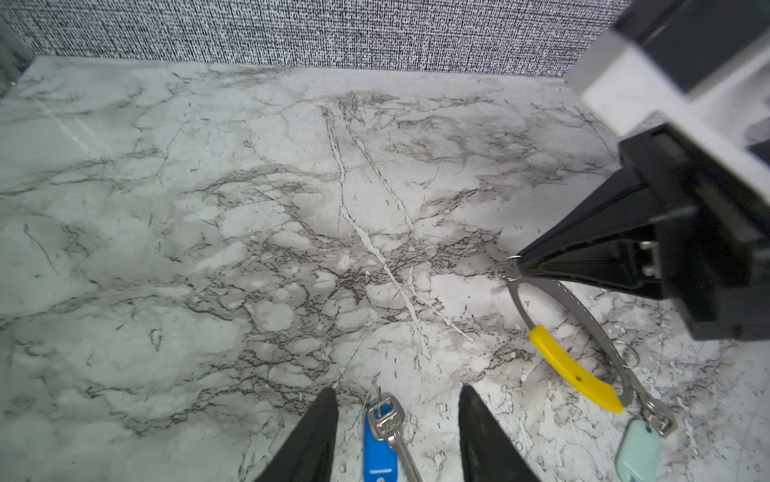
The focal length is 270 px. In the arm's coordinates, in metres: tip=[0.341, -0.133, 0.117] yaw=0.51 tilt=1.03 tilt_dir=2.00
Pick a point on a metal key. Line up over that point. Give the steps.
Metal key: at (386, 425)
Spot straight below the gripper: (373, 415)
Gap right in the image ≈ 0.009 m
Gap up in the image ≈ -0.006 m
Image right, in the arm's axes = (cos(yaw), sin(yaw)) = (cos(0.51), sin(0.51)) = (0.873, 0.488)
Image up, in the arm's axes = (-sin(yaw), cos(yaw)) = (-0.488, 0.873)
Move = gap right × image right + gap up × image up = 0.009 × (0.873, 0.488) + (-0.006) × (-0.488, 0.873) = (0.011, -0.001) m
Goal = tip + move = (0.341, -0.133) + (0.011, -0.001) = (0.352, -0.134) m
Length of the move = √(0.011² + (-0.001)²) = 0.011 m
Lined up to begin with (within 0.02 m)? 0.011 < 0.02, so yes
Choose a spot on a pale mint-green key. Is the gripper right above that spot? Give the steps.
Pale mint-green key: at (637, 457)
Spot straight below the gripper: (373, 415)
Gap right in the image ≈ 0.196 m
Gap up in the image ≈ -0.026 m
Image right, in the arm's axes = (cos(yaw), sin(yaw)) = (cos(0.51), sin(0.51)) = (0.873, 0.488)
Image up, in the arm's axes = (-sin(yaw), cos(yaw)) = (-0.488, 0.873)
Move = gap right × image right + gap up × image up = 0.196 × (0.873, 0.488) + (-0.026) × (-0.488, 0.873) = (0.184, 0.073) m
Goal = tip + move = (0.341, -0.133) + (0.184, 0.073) = (0.525, -0.060) m
Length of the move = √(0.184² + 0.073²) = 0.198 m
Lined up (within 0.02 m)? 0.198 ≥ 0.02, so no
